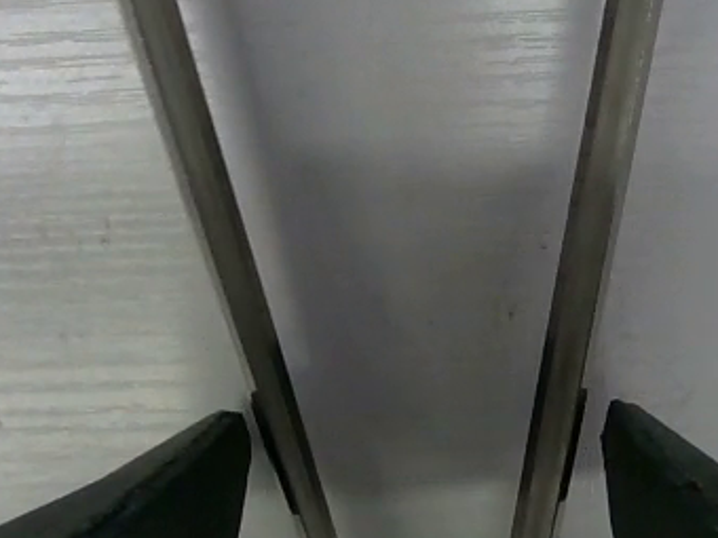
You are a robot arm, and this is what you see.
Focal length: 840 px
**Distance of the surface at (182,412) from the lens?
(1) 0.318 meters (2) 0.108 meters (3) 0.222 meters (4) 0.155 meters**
4

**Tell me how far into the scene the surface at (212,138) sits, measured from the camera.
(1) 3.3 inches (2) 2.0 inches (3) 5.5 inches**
3

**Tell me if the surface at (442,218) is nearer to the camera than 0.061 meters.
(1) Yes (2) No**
2

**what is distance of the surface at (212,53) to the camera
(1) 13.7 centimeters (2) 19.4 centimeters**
1

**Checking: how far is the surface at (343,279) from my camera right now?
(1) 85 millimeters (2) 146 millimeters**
2

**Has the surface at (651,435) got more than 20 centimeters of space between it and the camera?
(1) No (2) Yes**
1

